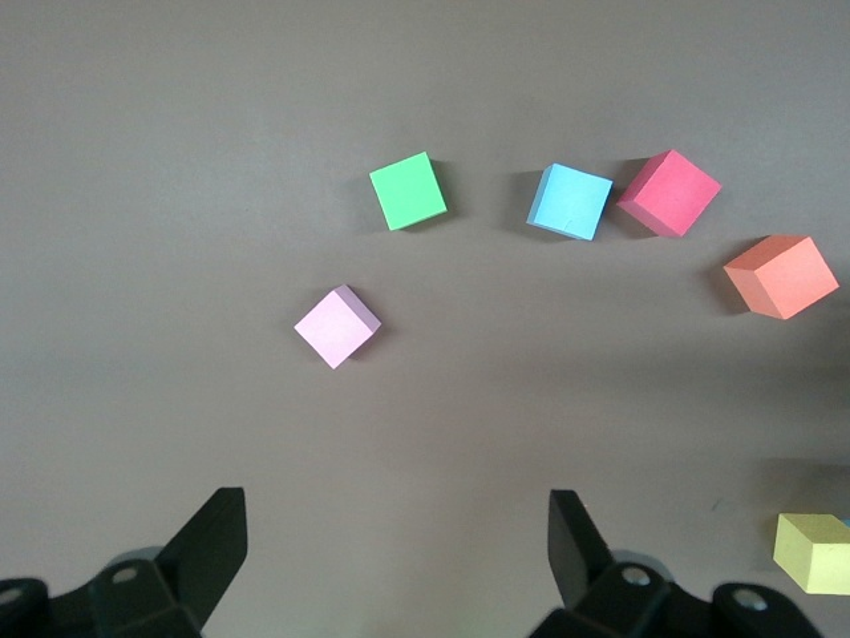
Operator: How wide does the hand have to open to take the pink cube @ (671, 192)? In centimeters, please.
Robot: 7.0 centimeters
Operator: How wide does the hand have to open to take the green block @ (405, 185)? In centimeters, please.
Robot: 5.8 centimeters
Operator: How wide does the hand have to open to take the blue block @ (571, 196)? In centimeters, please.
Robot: 6.5 centimeters
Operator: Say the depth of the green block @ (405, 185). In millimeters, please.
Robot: 508 millimeters
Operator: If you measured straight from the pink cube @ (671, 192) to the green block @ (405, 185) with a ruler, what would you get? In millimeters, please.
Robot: 259 millimeters
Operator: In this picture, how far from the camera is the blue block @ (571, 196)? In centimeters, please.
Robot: 50.3 centimeters
